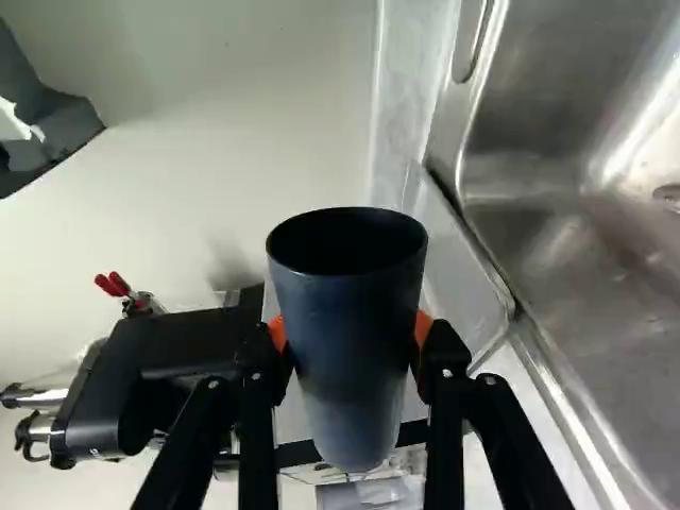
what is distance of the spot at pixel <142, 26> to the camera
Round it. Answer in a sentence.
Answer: Relative to the camera, the spot at pixel <142, 26> sits at a depth of 32 cm.
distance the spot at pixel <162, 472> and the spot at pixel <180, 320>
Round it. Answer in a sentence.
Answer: Measured in 3D, the distance from the spot at pixel <162, 472> to the spot at pixel <180, 320> is 51 cm.
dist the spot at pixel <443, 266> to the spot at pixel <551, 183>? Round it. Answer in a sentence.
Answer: The distance separating the spot at pixel <443, 266> and the spot at pixel <551, 183> is roughly 18 cm.
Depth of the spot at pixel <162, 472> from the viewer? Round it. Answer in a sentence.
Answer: From the viewpoint of this photo, the spot at pixel <162, 472> is 8 cm away.
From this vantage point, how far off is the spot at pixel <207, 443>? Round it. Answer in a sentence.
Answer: The z-distance from the camera to the spot at pixel <207, 443> is 10 cm.
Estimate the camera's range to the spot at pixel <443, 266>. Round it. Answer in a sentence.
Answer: Looking through the camera, the spot at pixel <443, 266> is about 42 cm away.
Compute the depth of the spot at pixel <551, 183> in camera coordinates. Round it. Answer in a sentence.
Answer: Along the camera's viewing axis, the spot at pixel <551, 183> is 34 cm out.
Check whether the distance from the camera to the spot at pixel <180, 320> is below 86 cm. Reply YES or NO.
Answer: YES.
